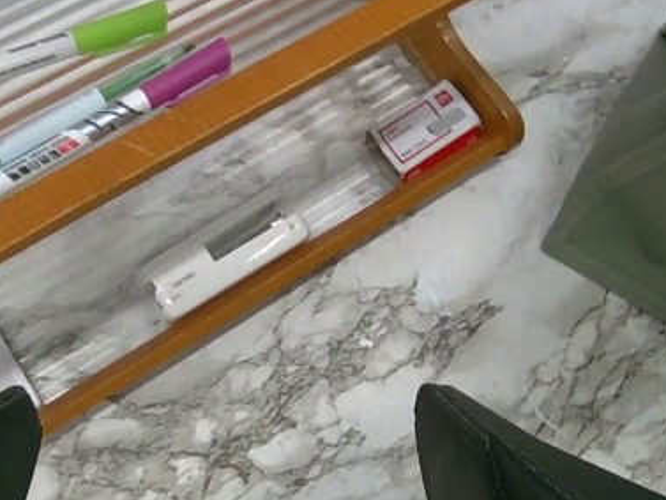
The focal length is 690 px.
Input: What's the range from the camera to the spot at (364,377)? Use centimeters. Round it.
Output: 42 cm.
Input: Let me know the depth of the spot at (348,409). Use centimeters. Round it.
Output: 41 cm.
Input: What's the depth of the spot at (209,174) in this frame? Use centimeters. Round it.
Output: 45 cm.
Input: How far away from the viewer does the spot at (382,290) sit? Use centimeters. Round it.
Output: 44 cm.
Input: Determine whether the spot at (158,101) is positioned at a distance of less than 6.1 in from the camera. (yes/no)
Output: No.
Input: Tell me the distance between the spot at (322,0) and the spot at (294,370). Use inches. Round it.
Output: 8 in.
